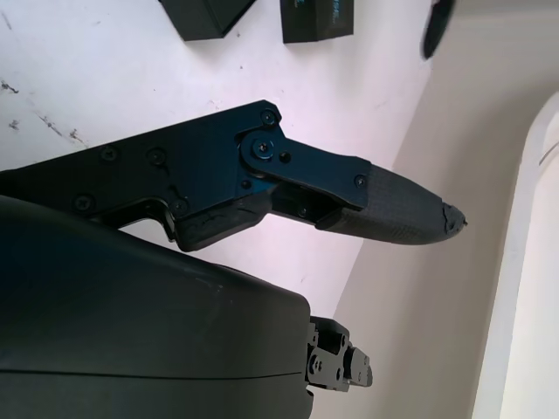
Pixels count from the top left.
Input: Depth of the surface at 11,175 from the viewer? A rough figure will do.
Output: 7 centimeters.
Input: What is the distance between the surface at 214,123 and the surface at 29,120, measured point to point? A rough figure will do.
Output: 16 centimeters.
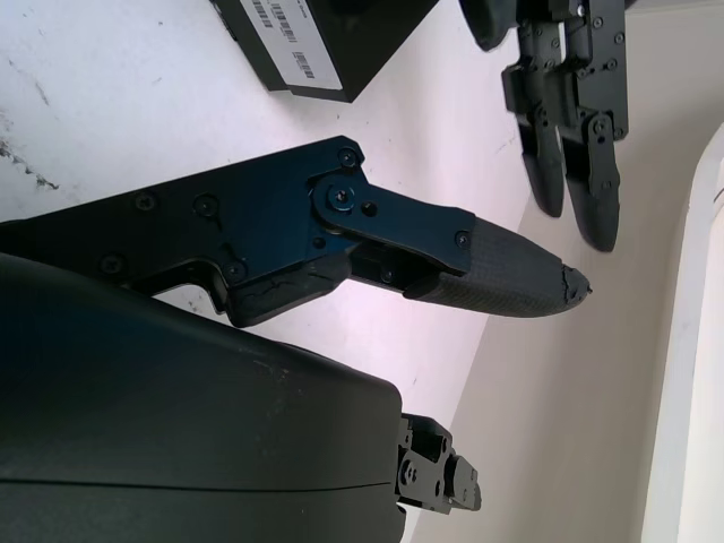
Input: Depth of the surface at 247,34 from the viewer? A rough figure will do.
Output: 19 centimeters.
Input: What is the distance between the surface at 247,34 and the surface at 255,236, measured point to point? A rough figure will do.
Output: 15 centimeters.
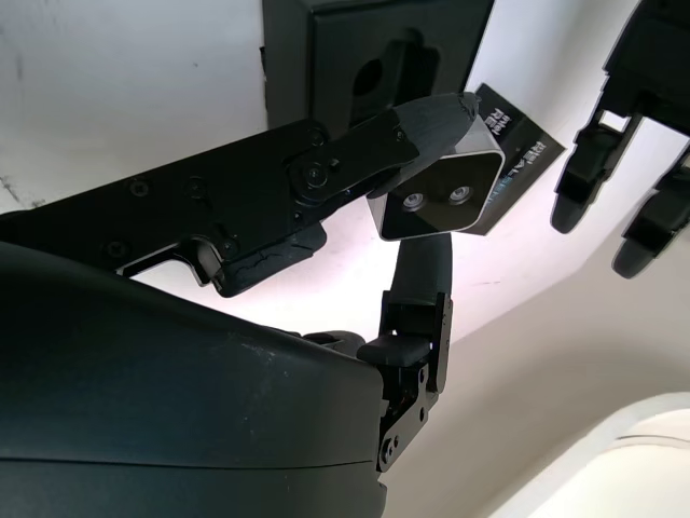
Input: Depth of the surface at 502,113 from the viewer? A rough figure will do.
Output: 26 centimeters.
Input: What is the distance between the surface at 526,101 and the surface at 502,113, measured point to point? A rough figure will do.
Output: 7 centimeters.
